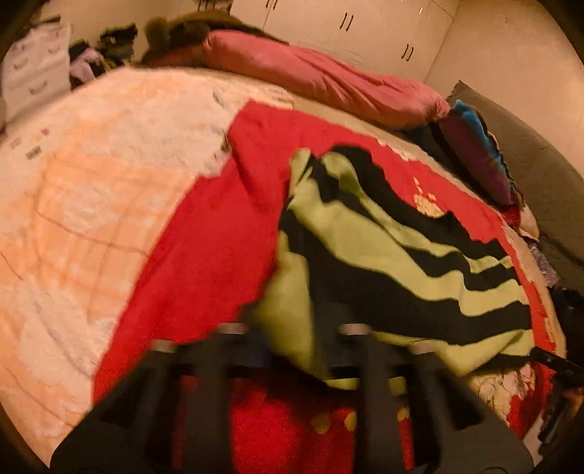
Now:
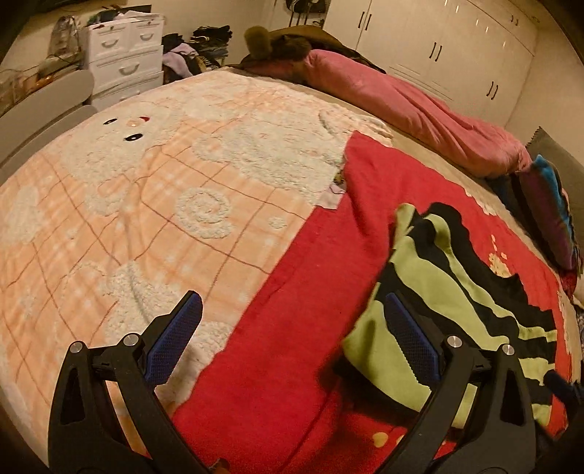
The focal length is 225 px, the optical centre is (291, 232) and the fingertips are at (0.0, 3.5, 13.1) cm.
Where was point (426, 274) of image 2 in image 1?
[338, 223]
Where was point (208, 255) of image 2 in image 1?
[92, 250]
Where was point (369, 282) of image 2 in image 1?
[263, 241]
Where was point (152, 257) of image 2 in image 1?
[46, 265]
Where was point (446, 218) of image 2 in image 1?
[348, 157]
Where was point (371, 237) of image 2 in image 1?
[260, 193]
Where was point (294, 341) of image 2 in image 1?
[177, 323]
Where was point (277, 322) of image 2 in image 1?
[156, 305]
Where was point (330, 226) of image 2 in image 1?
[211, 192]
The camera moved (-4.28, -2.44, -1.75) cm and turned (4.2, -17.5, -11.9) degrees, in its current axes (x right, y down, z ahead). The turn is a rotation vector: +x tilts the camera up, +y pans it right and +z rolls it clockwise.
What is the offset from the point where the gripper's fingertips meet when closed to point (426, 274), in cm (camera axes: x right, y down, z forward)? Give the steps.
In image 1: (338, 223)
Lens distortion: too large to triangulate
Depth by eye ≈ 16.4 cm
Right of the camera ≈ 11.5 cm
Down from the camera ≈ 3.6 cm
From the fingertips = (right, down, depth) − fingertips = (11.5, 3.6, 16.4) − (0.0, 3.5, 13.1) = (11.5, 0.1, 3.3) cm
Would the fingertips close on that exact spot? no
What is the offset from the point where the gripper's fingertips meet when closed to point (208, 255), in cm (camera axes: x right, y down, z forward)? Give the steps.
In image 1: (92, 250)
Lens distortion: too large to triangulate
Depth by eye ≈ 18.7 cm
Right of the camera ≈ -7.3 cm
Down from the camera ≈ 2.1 cm
From the fingertips = (right, down, depth) − fingertips = (-7.3, 2.1, 18.7) − (0.0, 3.5, 13.1) = (-7.3, -1.4, 5.6) cm
Would the fingertips close on that exact spot? no
